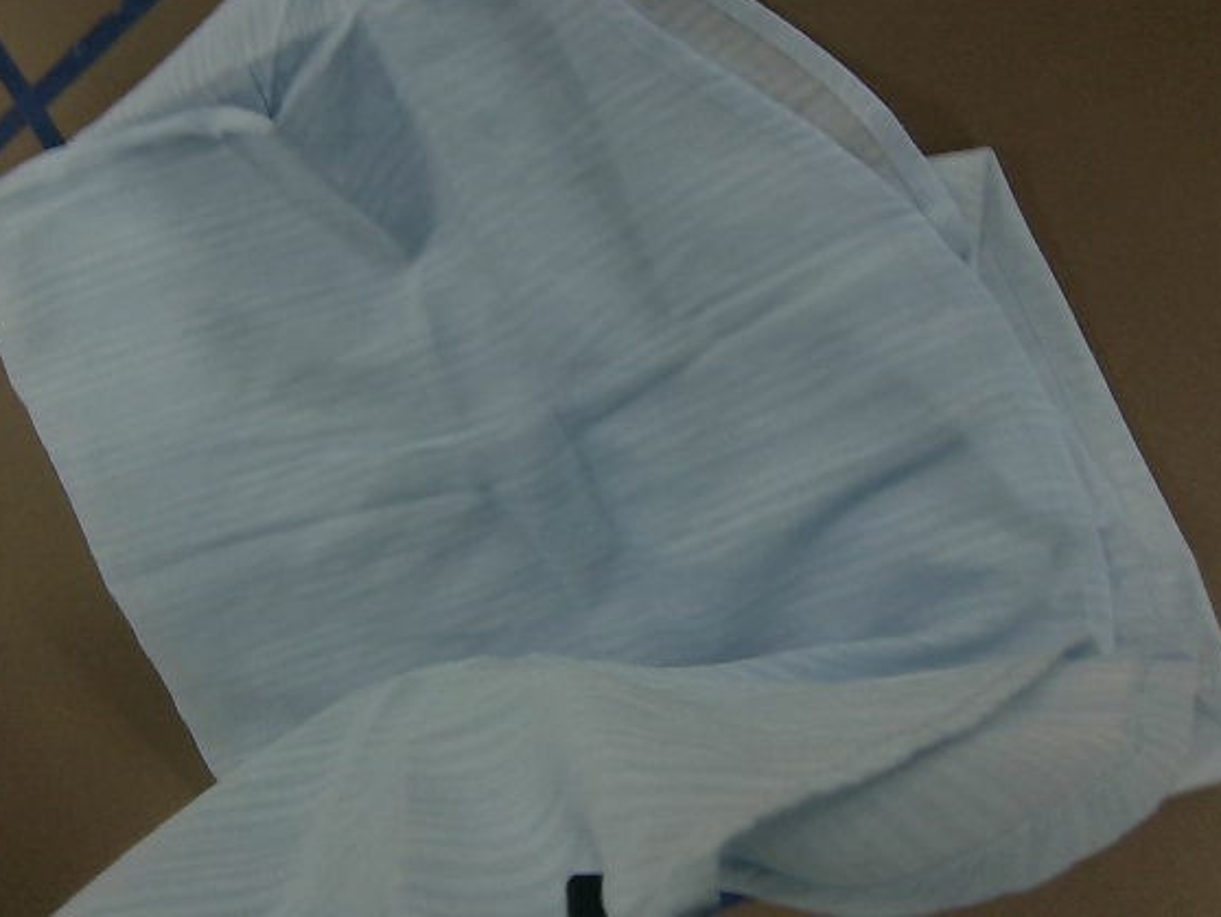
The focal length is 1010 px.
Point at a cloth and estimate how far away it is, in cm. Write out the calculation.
Pixel: (598, 462)
Edge pixels: (69, 490), (1069, 316)
Size in the image = sqrt((1069 - 69)^2 + (490 - 316)^2) = 1015 px
Real size: about 37.3 cm
Distance = focal length * real size / size in the image = 1010 * 37.3 / 1015 = 37.1 cm
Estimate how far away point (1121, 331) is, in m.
0.304
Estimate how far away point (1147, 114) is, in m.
0.292
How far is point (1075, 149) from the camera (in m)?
0.298
